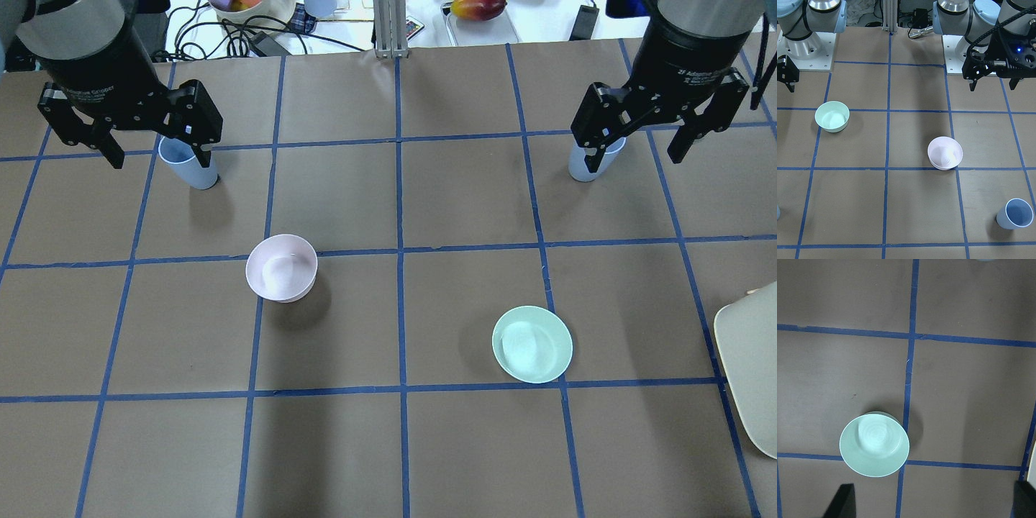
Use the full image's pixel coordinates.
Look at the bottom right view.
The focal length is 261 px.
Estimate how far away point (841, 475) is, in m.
0.505
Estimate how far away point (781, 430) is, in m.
0.478
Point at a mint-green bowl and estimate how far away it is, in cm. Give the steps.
Pixel: (874, 444)
Edge pixels: (859, 416), (889, 475)
Size in the image = sqrt((889 - 859)**2 + (475 - 416)**2) = 66 px
True size ~ 11.6 cm
Depth = focal length * true size / size in the image = 261 * 11.6 / 66 = 45.9 cm
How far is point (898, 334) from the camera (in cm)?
43.7
